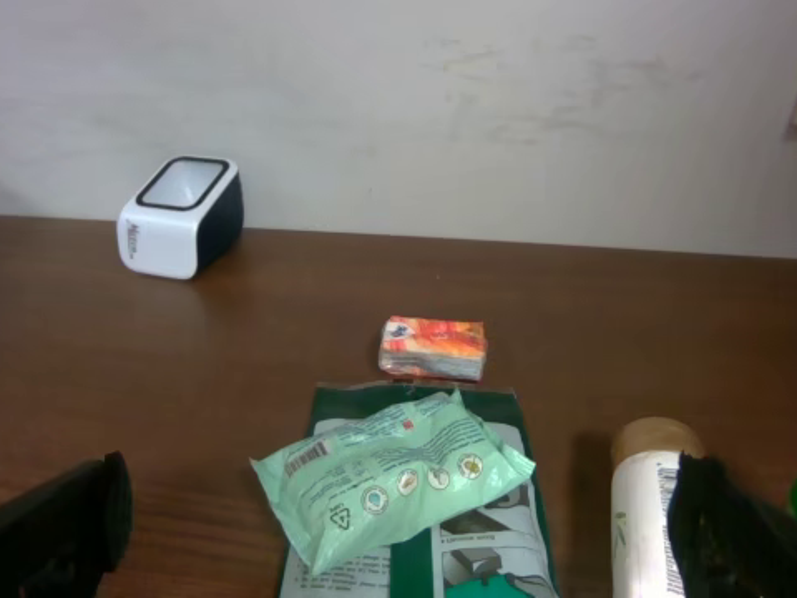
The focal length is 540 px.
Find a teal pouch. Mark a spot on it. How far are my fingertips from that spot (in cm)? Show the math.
Where the fingertips would meet: at (384, 495), depth ~ 9.5 cm
Teal pouch: at (399, 470), depth ~ 26.0 cm
Forward = object depth - fingertip depth = 26.0 - 9.5 = 16.5 cm
Right of the fingertips ~ 0.7 cm
Down from the fingertips ~ 4.9 cm
Total distance = sqrt(forward**2 + right**2 + down**2) = sqrt(16.5**2 + 0.7**2 + 4.9**2) = 17.2 cm
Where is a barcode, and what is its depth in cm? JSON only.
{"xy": [317, 450], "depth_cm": 27.9}
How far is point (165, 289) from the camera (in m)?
0.507
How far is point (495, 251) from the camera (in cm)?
59.1
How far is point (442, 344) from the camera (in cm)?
39.8
